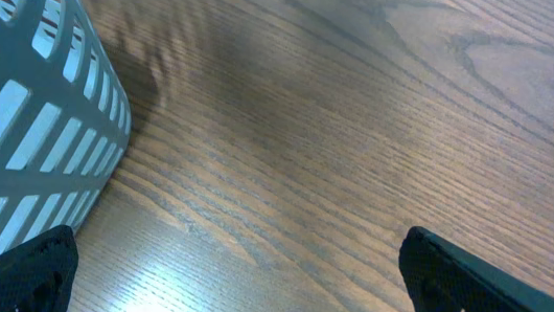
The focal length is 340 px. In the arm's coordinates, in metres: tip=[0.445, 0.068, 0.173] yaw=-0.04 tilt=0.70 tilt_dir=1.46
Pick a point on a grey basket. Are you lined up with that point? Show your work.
Grey basket: at (16, 112)
Going straight down, the gripper lands at: (222, 223)
Error right in the picture ≈ -0.065 m
Error up in the picture ≈ 0.036 m
Picture right, in the arm's axes = (cos(yaw), sin(yaw)) = (cos(-0.04), sin(-0.04)) = (0.999, -0.040)
Picture up, in the arm's axes = (-sin(yaw), cos(yaw)) = (0.040, 0.999)
Move = error right * picture right + error up * picture up = -0.065 * (0.999, -0.040) + 0.036 * (0.040, 0.999) = (-0.063, 0.039) m
New position = tip + move = (0.445, 0.068) + (-0.063, 0.039) = (0.382, 0.107) m
Length of the move = sqrt((-0.063)^2 + 0.039^2) = 0.074 m
Lined up (within 0.02 m)? 0.074 >= 0.02, so no
